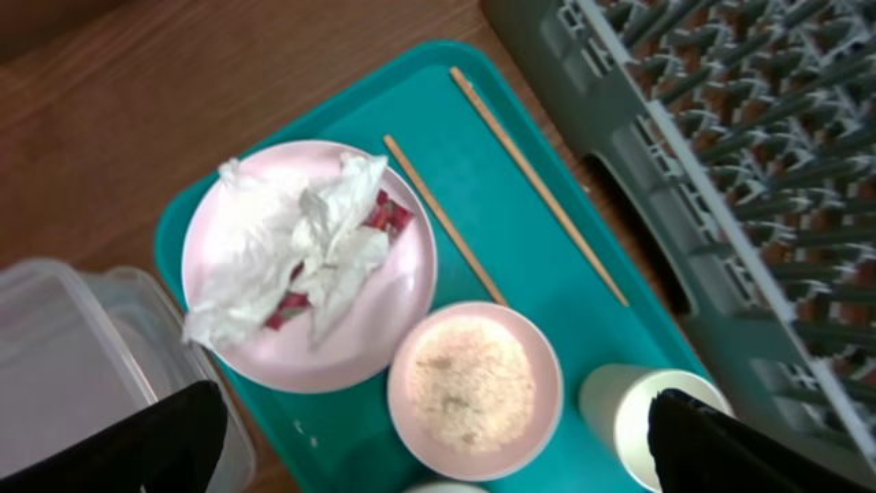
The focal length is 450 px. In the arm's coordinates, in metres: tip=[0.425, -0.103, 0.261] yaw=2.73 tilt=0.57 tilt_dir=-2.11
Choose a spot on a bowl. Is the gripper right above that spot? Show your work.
Bowl: at (482, 466)
Where the gripper would land: (411, 328)
Gap right in the picture: about 0.052 m
Gap up in the picture: about -0.097 m
Picture right, in the arm's axes = (cos(yaw), sin(yaw)) = (cos(2.73), sin(2.73)) = (-0.916, 0.400)
Picture up, in the arm's axes = (-sin(yaw), cos(yaw)) = (-0.400, -0.916)
Move = gap right * picture right + gap up * picture up = 0.052 * (-0.916, 0.400) + (-0.097) * (-0.400, -0.916) = (-0.009, 0.110) m
Target = tip + move = (0.425, -0.103) + (-0.009, 0.110) = (0.416, 0.007) m
Distance to move = sqrt((-0.009)^2 + 0.110^2) = 0.110 m
Lined up (within 0.02 m)? 0.110 >= 0.02, so no
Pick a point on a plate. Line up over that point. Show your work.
Plate: at (275, 358)
Where the gripper would land: (411, 328)
Gap right in the picture: about -0.101 m
Gap up in the picture: about -0.026 m
Picture right, in the arm's axes = (cos(yaw), sin(yaw)) = (cos(2.73), sin(2.73)) = (-0.916, 0.400)
Picture up, in the arm's axes = (-sin(yaw), cos(yaw)) = (-0.400, -0.916)
Move = gap right * picture right + gap up * picture up = -0.101 * (-0.916, 0.400) + (-0.026) * (-0.400, -0.916) = (0.103, -0.017) m
Target = tip + move = (0.425, -0.103) + (0.103, -0.017) = (0.528, -0.120) m
Distance to move = sqrt(0.103^2 + (-0.017)^2) = 0.104 m
Lined up already (within 0.02 m)? 0.104 >= 0.02, so no
